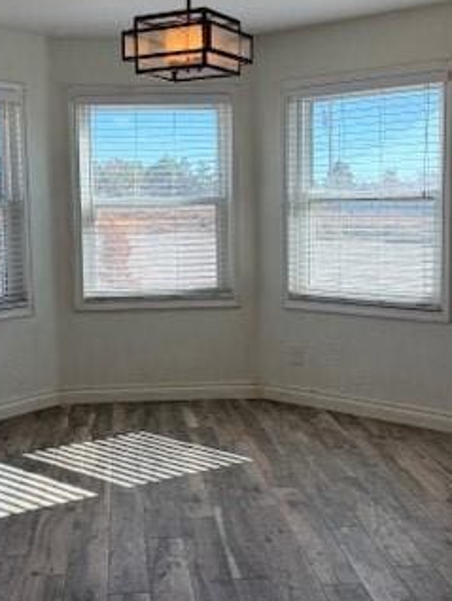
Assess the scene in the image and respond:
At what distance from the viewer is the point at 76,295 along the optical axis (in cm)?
538

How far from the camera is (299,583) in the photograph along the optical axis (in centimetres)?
299

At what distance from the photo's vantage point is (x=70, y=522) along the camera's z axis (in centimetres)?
349

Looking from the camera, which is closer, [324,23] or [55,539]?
[55,539]

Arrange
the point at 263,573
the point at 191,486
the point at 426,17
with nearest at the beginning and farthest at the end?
1. the point at 263,573
2. the point at 191,486
3. the point at 426,17

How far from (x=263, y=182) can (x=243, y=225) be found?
339 millimetres

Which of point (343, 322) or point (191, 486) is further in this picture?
point (343, 322)

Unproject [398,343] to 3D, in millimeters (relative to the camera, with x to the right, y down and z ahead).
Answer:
(1082, 267, 5031)

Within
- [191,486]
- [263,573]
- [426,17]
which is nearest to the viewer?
[263,573]

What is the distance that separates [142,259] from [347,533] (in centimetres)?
264

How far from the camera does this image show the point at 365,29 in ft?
16.1

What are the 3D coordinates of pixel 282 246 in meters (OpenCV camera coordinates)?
(0.39, -0.38, 5.44)

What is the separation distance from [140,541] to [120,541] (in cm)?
9

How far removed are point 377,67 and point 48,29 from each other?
2109 mm

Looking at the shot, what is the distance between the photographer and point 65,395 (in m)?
5.46

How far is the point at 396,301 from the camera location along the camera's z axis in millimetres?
5006

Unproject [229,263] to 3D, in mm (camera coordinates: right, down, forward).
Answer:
(20, -267, 5565)

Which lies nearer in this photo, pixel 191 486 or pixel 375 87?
pixel 191 486

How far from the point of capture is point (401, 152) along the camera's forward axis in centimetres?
489

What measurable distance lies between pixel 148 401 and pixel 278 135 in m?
2.09

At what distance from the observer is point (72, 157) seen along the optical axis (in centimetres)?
524

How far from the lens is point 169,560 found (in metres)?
3.16

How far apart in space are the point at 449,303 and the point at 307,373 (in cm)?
112
